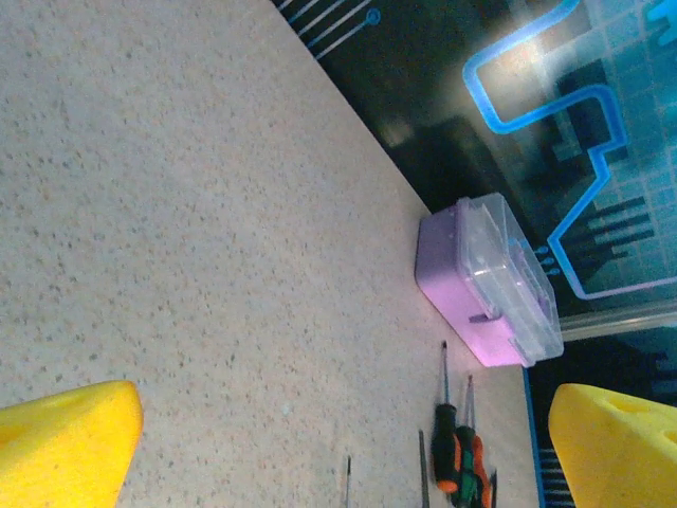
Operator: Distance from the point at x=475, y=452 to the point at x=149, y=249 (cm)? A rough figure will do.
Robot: 47 centimeters
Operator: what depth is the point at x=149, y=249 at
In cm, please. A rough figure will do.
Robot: 27 centimeters
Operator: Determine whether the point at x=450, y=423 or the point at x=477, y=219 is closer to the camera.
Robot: the point at x=450, y=423
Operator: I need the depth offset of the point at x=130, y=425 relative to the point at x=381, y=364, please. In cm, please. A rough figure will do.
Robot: -36 centimeters
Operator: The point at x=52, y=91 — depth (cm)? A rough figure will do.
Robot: 25 centimeters
